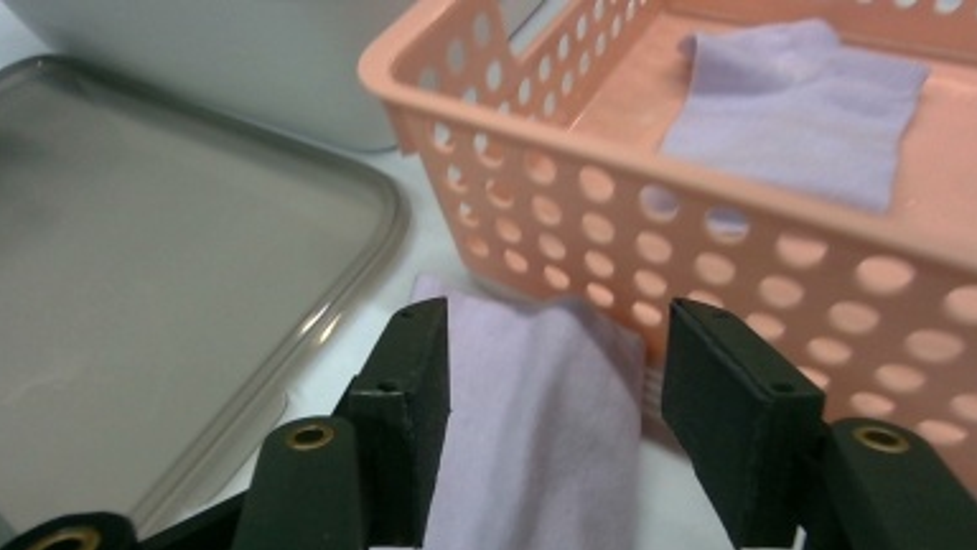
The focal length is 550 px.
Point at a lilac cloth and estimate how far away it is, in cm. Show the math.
Location: (797, 110)
Opposite edges: (693, 75), (902, 131)
Size in pixels = √((902 - 693)² + (131 - 75)²) = 216 px
True size ≈ 8.1 cm
Depth = focal length × true size / size in pixels = 550 × 8.1 / 216 = 20.6 cm
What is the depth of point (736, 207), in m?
0.106
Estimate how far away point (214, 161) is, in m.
0.264
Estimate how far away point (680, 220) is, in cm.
12.1
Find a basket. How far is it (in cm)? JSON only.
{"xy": [899, 299], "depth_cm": 10.5}
